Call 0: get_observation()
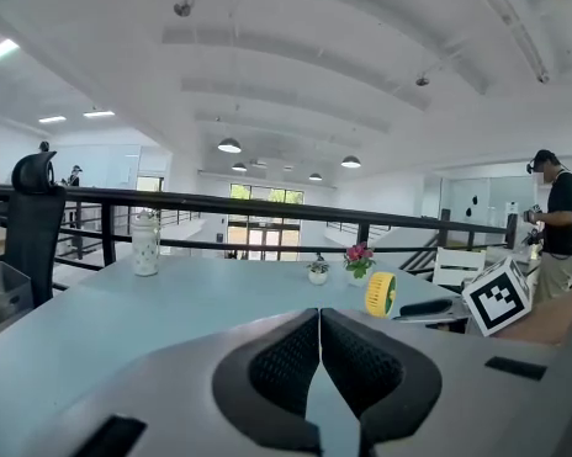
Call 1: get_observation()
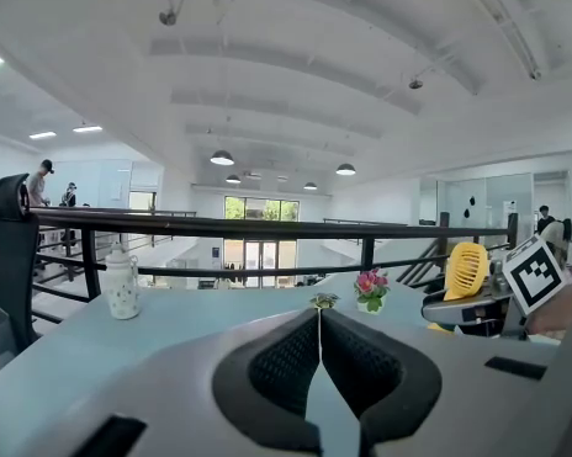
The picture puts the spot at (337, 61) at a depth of 2.42m.
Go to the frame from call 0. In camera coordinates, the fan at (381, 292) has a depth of 0.27m.
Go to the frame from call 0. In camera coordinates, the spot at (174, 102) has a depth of 3.51m.
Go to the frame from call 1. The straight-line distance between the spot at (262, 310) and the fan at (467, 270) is 0.54m.
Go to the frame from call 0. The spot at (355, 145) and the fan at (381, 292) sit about 6.66m from each other.
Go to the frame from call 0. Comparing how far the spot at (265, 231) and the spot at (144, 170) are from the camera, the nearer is the spot at (144, 170).
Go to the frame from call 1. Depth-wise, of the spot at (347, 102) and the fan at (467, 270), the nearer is the fan at (467, 270).
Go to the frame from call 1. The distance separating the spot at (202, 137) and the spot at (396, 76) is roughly 5.29m.
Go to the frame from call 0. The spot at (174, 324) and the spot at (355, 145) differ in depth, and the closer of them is the spot at (174, 324).
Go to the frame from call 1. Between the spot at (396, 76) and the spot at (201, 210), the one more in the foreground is the spot at (396, 76).
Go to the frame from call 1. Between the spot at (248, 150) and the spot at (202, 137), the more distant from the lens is the spot at (248, 150).
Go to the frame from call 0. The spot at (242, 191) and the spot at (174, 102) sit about 3.66m from each other.
